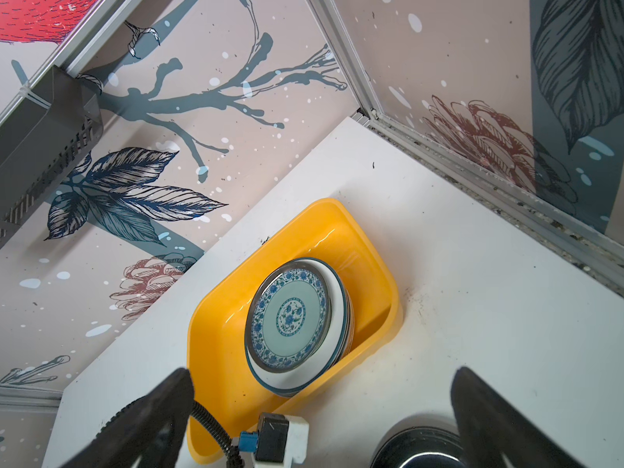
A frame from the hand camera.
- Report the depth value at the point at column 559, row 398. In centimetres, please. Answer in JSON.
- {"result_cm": 23.8}
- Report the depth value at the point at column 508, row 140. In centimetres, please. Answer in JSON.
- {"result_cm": 33.1}
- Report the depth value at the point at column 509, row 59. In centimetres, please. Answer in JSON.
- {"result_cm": 24.6}
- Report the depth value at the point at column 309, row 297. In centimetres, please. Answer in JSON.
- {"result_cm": 39.8}
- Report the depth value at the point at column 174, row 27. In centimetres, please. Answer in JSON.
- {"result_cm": 47.1}
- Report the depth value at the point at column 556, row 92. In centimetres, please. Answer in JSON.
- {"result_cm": 22.9}
